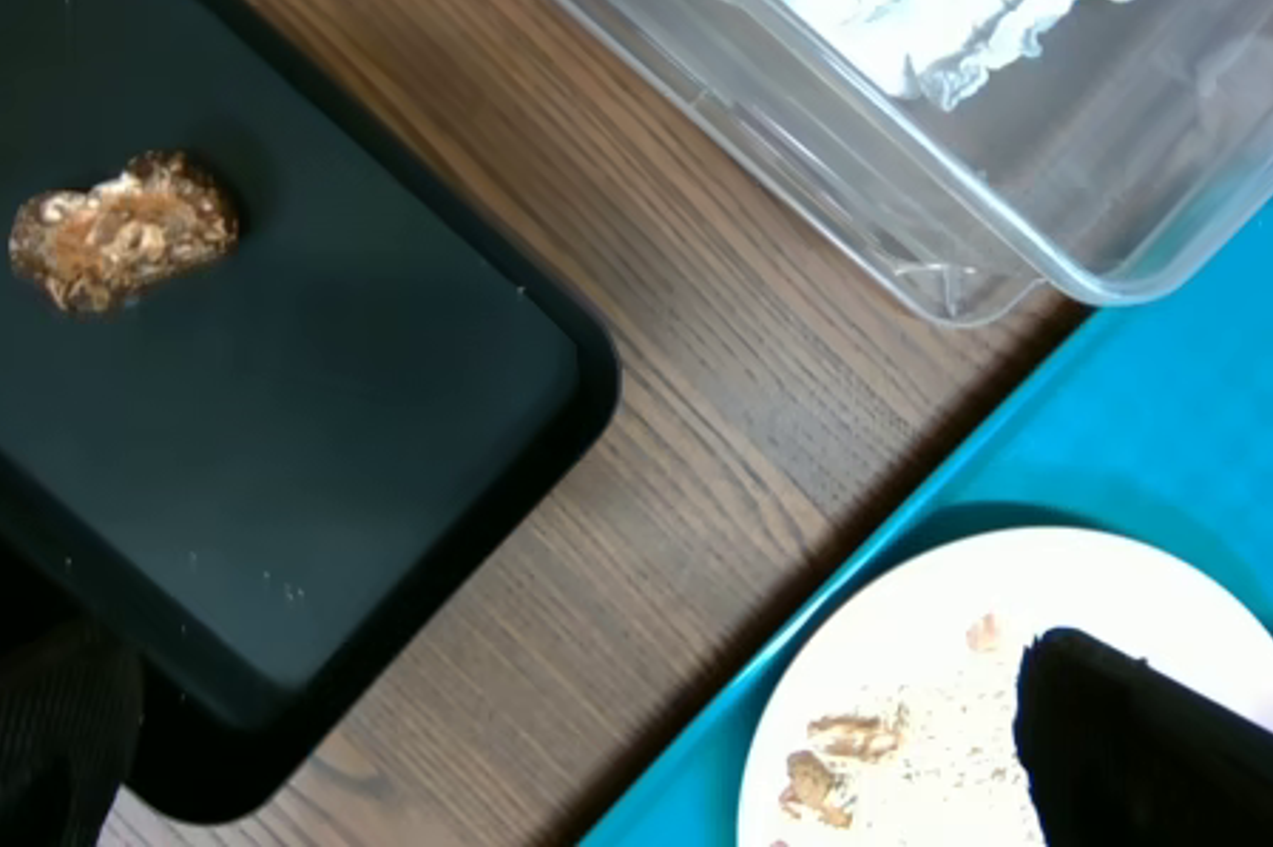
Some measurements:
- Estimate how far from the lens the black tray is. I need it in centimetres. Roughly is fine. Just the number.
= 29
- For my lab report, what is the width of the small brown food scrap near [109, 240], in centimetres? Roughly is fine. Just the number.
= 3
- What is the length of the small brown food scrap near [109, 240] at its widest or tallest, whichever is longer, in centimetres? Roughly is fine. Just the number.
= 6
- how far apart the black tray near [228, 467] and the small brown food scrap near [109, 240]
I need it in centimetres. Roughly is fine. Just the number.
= 8
